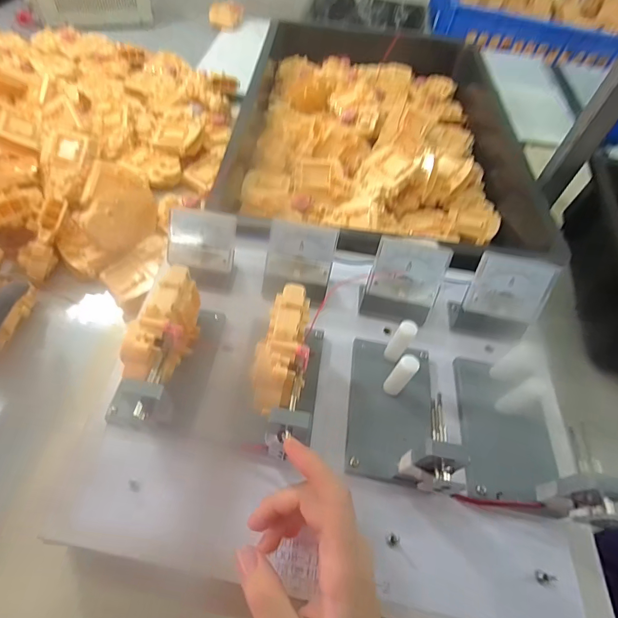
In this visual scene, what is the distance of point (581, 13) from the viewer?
124.8 centimetres

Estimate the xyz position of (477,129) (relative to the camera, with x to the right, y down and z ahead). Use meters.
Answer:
(0.299, -0.326, 0.702)

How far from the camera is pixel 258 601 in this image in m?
0.205

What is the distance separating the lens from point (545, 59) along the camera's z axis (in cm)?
98.8

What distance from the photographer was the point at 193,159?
0.561m

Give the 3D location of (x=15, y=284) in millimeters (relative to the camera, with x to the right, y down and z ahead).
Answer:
(-294, -25, 346)

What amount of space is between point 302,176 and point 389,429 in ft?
1.120

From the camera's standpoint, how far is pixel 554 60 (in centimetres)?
98.4

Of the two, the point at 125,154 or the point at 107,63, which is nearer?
the point at 125,154

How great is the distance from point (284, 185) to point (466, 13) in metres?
0.797

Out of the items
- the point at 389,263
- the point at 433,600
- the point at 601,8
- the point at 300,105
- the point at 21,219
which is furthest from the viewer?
the point at 601,8

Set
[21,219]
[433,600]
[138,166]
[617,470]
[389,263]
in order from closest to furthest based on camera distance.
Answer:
[433,600]
[389,263]
[21,219]
[617,470]
[138,166]

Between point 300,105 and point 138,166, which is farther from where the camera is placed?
point 300,105

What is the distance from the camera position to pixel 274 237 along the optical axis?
14.08 inches

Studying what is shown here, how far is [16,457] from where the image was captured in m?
0.353

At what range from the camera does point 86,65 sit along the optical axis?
26.76 inches

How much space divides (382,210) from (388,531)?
0.348 metres

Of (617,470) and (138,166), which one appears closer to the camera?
(617,470)

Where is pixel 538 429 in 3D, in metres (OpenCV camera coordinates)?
(0.188, 0.099, 0.339)

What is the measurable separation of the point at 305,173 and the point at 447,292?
0.241 m

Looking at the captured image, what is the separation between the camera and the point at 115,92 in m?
0.631

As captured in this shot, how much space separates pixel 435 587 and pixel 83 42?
1047 millimetres

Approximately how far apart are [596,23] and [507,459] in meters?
1.522
